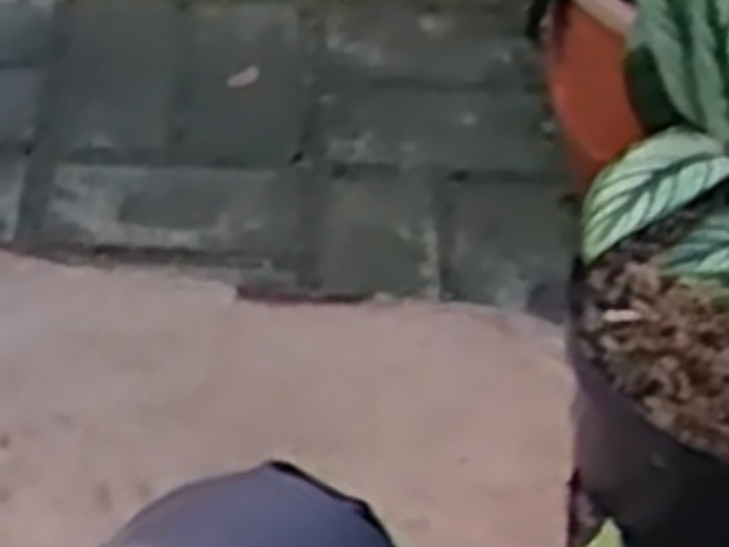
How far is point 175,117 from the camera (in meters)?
1.328

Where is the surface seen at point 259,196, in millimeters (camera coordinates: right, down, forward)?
(-80, -58, 1271)

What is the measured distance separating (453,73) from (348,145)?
13.1 centimetres

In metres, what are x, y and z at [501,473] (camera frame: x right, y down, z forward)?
(0.090, 0.132, 1.123)

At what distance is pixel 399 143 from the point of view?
1.334 m

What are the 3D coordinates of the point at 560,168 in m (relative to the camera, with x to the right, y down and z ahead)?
(0.150, -0.081, 1.314)

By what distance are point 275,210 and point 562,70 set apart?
234 mm

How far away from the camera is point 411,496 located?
1105 mm

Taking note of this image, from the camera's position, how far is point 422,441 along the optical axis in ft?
3.729

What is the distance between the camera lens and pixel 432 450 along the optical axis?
1133 millimetres

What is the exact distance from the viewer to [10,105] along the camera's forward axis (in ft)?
4.315

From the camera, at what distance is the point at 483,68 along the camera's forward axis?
4.583ft

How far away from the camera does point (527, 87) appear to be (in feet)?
4.508

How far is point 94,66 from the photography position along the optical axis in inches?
53.60

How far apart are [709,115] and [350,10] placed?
1.839ft
